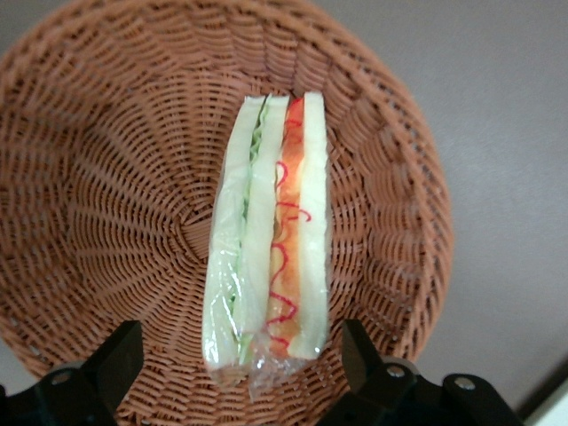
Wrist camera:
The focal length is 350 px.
Camera-to-reddish-brown wicker basket at pixel <106, 177> range, in m?
0.237
Camera-to-sandwich at pixel <266, 231> range, in m?
0.144
Camera-to-spot at pixel <335, 263> range, in m?
0.230
Camera-to-spot at pixel <467, 264> range, in m?
0.245
Camera-to-spot at pixel <242, 398> range, in m?
0.250
